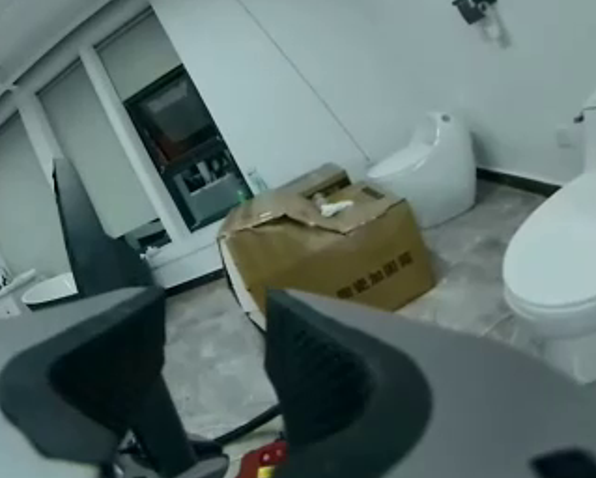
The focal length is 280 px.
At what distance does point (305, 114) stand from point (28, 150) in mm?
2802

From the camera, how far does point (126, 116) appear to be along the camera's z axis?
199.4cm

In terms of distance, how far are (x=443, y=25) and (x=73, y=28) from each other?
2960 millimetres

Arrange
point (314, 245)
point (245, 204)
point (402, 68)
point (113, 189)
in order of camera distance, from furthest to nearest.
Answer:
point (113, 189) > point (402, 68) > point (245, 204) > point (314, 245)

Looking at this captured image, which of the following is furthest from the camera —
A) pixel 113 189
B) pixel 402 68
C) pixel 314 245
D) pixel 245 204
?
pixel 113 189

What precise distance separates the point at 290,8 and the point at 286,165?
48.54 inches

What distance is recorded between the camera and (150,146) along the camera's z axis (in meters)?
2.177

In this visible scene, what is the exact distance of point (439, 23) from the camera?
4.046 ft

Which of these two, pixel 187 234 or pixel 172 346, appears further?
pixel 187 234

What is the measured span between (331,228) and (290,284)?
28.2 cm

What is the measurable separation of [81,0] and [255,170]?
2.141 meters

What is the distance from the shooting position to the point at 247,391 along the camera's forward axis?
4.126ft

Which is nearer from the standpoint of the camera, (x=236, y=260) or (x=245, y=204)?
(x=236, y=260)

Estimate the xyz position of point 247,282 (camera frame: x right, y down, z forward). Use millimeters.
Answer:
(-204, 187, 1205)

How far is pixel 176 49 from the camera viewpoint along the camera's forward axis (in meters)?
1.731

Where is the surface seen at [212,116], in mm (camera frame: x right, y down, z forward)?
(-646, -934, 1969)

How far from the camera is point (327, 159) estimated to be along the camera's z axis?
2123mm

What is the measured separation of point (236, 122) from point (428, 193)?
1.407 m

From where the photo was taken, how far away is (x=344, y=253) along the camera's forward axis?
47.43 inches

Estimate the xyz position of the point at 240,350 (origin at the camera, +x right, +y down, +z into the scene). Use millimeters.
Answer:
(-285, 605, 1538)

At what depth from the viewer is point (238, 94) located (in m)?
1.903

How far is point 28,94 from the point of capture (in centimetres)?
170.0
